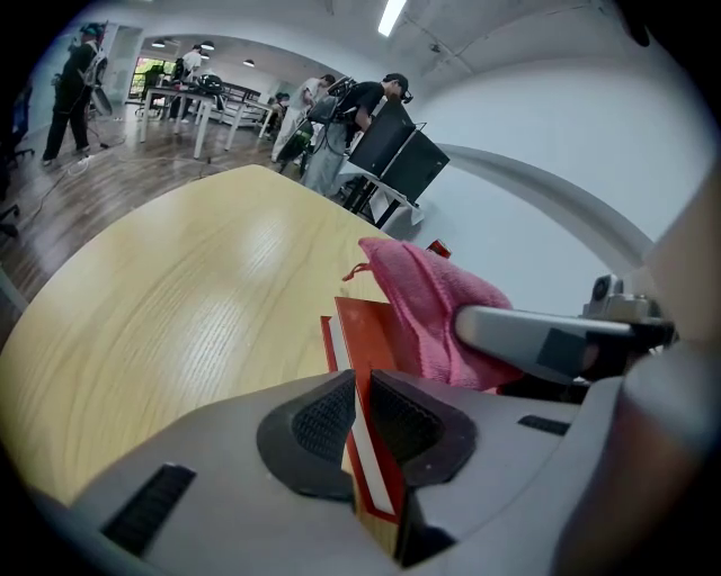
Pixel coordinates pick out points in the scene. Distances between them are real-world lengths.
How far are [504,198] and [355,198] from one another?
122.5 cm

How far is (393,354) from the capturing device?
13.3 cm

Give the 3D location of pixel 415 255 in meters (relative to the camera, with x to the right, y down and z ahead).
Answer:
(0.038, -0.022, 0.114)

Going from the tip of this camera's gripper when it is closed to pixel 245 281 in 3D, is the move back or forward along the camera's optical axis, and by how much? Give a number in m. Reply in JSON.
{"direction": "forward", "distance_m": 0.029}

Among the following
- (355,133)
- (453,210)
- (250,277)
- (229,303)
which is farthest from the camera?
(453,210)

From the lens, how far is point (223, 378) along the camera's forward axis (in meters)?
0.086

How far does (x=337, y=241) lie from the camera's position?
275 millimetres

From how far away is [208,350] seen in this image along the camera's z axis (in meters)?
0.090

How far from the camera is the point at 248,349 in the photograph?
108 mm

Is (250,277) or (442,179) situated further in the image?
(442,179)

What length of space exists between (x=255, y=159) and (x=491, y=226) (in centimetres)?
316.0

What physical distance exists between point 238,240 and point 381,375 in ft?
0.639

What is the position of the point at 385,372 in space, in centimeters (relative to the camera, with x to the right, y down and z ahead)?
(1.7, 5.8, 10.6)

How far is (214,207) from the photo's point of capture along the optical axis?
0.551 ft

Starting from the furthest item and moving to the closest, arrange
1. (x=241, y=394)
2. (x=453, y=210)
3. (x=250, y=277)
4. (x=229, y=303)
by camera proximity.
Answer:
1. (x=453, y=210)
2. (x=250, y=277)
3. (x=229, y=303)
4. (x=241, y=394)

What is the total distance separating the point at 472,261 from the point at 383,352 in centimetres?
116.0

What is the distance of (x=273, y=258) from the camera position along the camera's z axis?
0.578 ft

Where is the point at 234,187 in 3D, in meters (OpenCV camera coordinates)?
(-0.205, -0.163, 0.216)

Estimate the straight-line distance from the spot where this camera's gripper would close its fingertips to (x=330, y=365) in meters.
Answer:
0.044

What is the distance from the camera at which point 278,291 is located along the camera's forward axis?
155 mm

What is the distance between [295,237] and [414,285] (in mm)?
178

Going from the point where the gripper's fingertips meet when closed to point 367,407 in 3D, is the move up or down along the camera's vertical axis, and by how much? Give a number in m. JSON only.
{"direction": "down", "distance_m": 0.034}

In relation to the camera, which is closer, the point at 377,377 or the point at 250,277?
the point at 377,377

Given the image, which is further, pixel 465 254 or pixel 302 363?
pixel 465 254

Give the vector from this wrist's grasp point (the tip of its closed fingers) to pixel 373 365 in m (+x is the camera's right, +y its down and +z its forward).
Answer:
(0.002, 0.005, 0.008)

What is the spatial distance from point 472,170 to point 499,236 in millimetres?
833

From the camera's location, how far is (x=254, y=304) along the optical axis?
0.433 ft
